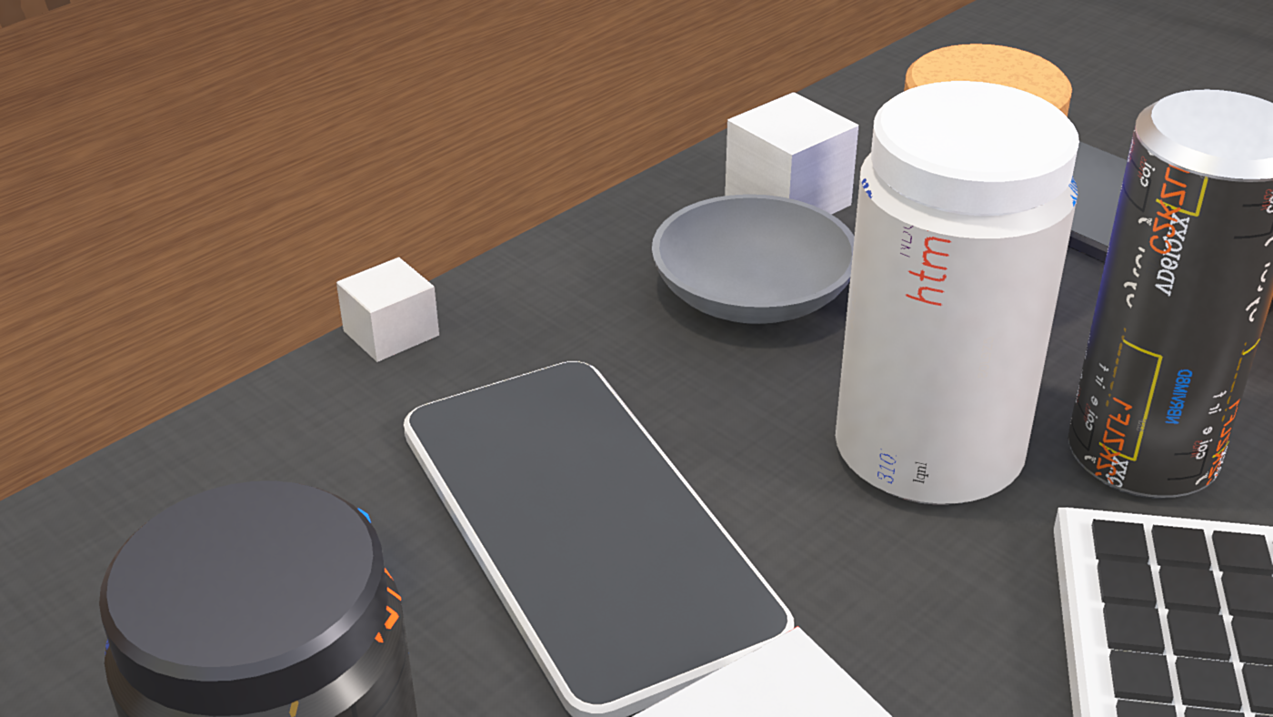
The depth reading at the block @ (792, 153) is 64.0 cm.
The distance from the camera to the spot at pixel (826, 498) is 52.7 cm.
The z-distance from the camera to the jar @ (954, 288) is 46.4 cm.
